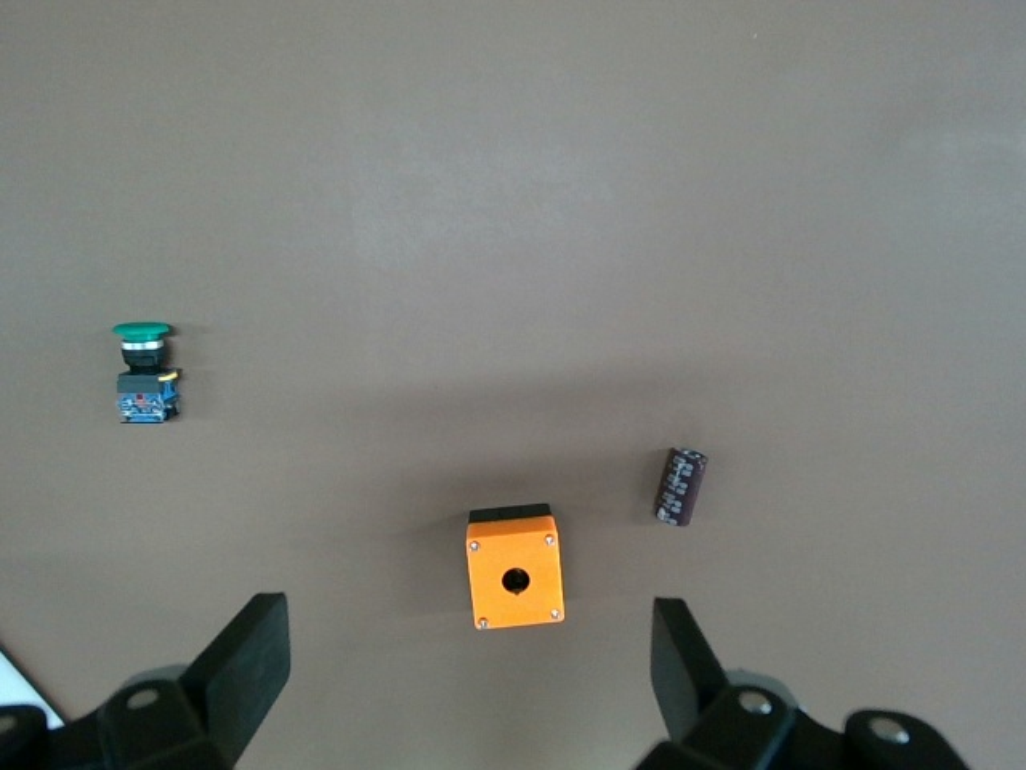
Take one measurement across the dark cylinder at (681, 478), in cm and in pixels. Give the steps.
True span ≈ 6.6 cm
Endpoints: (668, 524), (690, 450)
Apparent span = √((690 − 668)² + (524 − 450)²) = 77 px
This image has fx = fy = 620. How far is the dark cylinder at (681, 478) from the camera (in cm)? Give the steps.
Distance = focal length × true span / apparent span = 620 × 6.6 / 77 = 53.1 cm
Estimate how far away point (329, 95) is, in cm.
47.7
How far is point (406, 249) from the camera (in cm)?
50.0
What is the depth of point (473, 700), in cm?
57.7
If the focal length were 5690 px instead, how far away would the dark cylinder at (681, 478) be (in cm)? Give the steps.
Distance = focal length × true span / apparent span = 5690 × 6.6 / 77 = 487.7 cm
